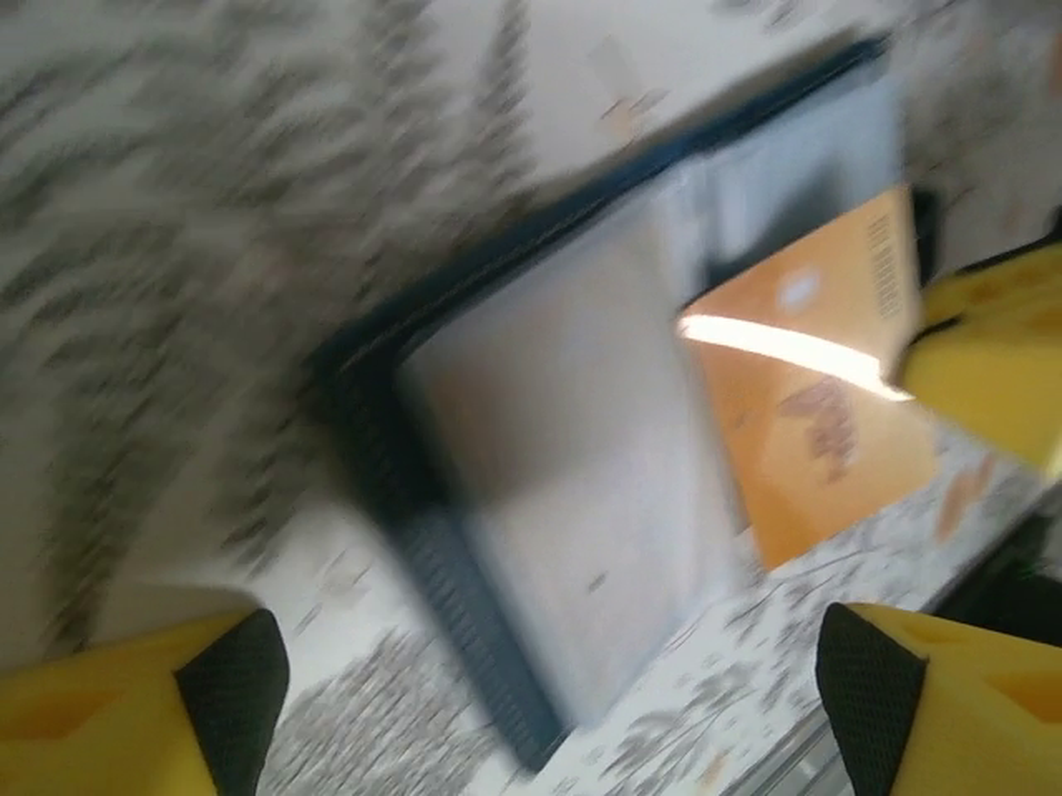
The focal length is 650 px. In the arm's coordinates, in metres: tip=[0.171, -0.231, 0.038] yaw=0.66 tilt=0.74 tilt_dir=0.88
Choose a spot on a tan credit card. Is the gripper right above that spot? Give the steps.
Tan credit card: at (798, 340)
Where the gripper would land: (448, 565)
Offset right in the picture ≈ 0.077 m
Offset up in the picture ≈ 0.030 m
Picture right, in the arm's axes = (cos(yaw), sin(yaw)) = (cos(0.66), sin(0.66)) = (0.790, 0.613)
Picture up, in the arm's axes = (-sin(yaw), cos(yaw)) = (-0.613, 0.790)
Move = offset right * picture right + offset up * picture up = 0.077 * (0.790, 0.613) + 0.030 * (-0.613, 0.790) = (0.042, 0.071) m
Goal = tip + move = (0.171, -0.231) + (0.042, 0.071) = (0.213, -0.160) m
Distance to move = sqrt(0.042^2 + 0.071^2) = 0.082 m
Lined up (within 0.02 m)? 0.082 >= 0.02, so no
